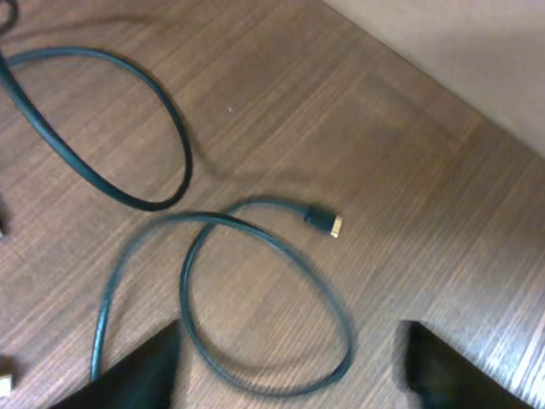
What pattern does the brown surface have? It has a streaky wood-grain pattern of fine, roughly parallel lines.
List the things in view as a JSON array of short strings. ["dark looped cable", "cable connector", "brown wood-look surface", "pale plain area in the top right corner", "blurry dark gripper tips", "partly visible objects at the left edge"]
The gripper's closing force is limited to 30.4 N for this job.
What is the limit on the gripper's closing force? 30.4 N
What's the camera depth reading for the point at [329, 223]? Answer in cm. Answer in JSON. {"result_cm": 27.2}
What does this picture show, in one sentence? A dark cable with a connector on its end lies in loops on a brown wood-look surface, with blurry dark gripper tips at the bottom edge.
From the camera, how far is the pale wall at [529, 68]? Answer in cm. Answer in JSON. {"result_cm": 26.0}
